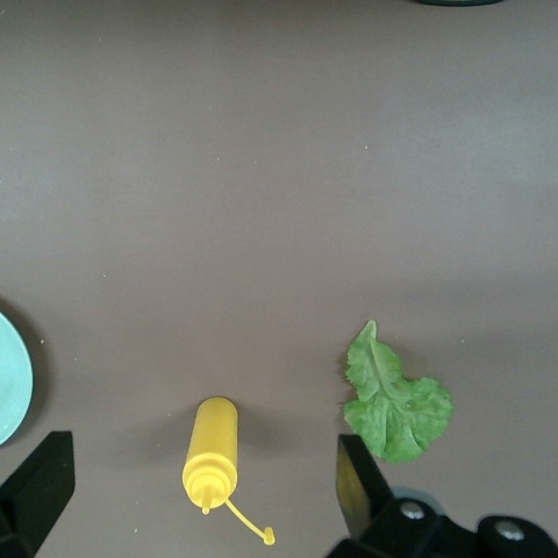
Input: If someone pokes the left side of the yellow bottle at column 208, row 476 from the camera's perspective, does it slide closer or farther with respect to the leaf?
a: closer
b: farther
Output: a: closer
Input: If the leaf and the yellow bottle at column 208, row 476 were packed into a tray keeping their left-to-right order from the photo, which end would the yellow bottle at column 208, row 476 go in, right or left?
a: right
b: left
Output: b: left
